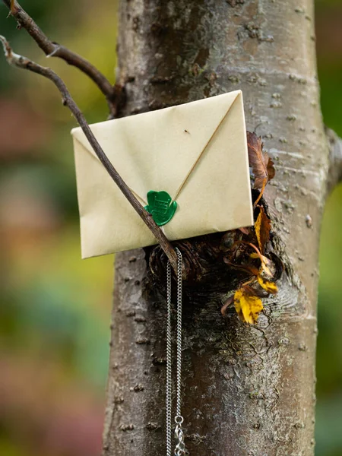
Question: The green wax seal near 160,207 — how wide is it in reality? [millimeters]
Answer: Probably around 24 mm.

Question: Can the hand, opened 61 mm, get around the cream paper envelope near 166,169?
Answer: No.

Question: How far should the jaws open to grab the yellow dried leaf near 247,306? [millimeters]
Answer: 17 mm, roughly.

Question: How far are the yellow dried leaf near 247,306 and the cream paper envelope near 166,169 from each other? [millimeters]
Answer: Just about 108 mm.

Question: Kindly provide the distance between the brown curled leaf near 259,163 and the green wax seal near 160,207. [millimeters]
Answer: It's about 74 mm.

